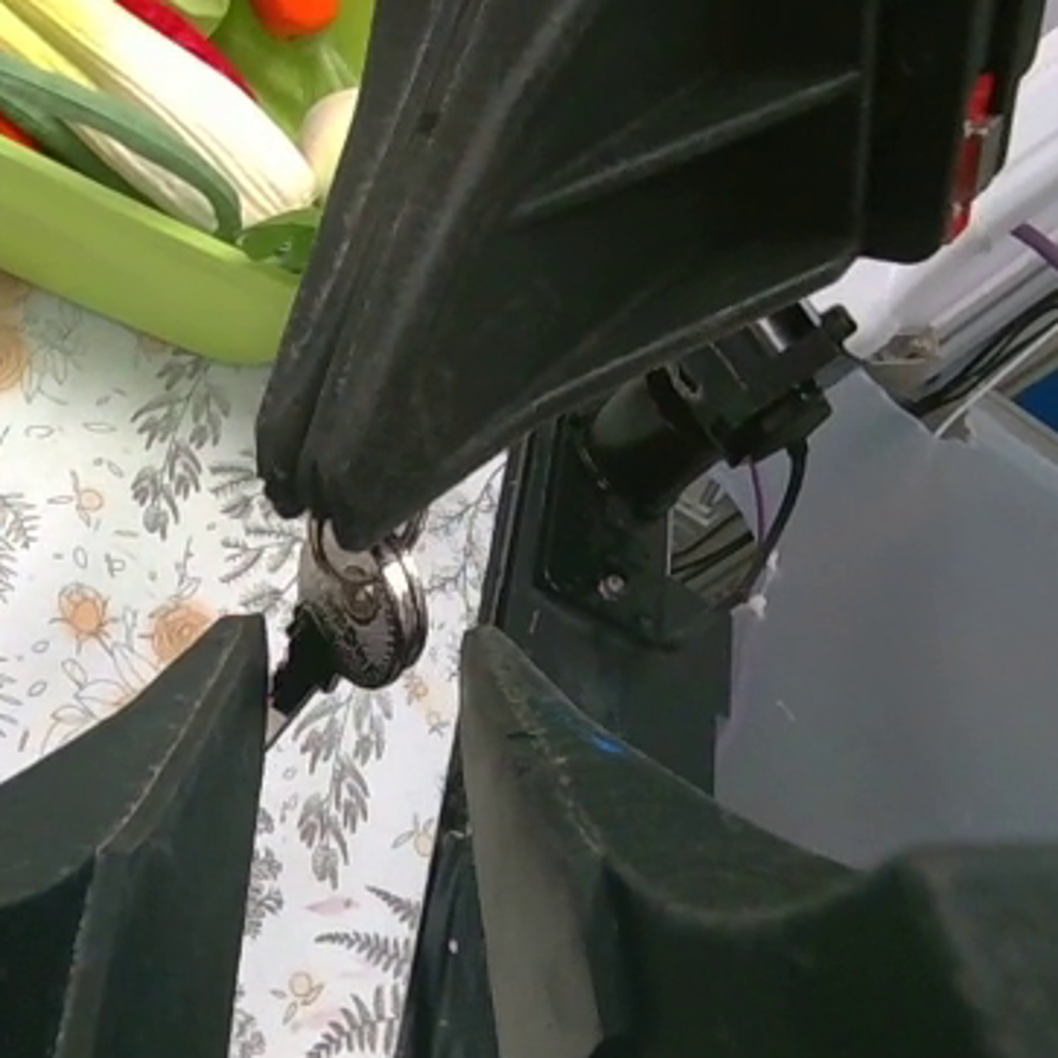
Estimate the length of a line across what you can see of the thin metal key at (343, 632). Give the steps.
Physical size ≈ 1.6 cm
Opposite edges: (292, 620), (420, 650)
Size in pixels = √((420 - 292)² + (650 - 620)²) = 131 px
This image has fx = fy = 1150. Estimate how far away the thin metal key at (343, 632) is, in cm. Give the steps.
Depth = focal length × physical size / size in pixels = 1150 × 1.6 / 131 = 14.0 cm
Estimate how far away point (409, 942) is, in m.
0.40
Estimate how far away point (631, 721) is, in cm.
50.7
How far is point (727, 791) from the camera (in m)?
0.52
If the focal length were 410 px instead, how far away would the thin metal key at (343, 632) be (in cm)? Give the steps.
Depth = focal length × physical size / size in pixels = 410 × 1.6 / 131 = 5.0 cm
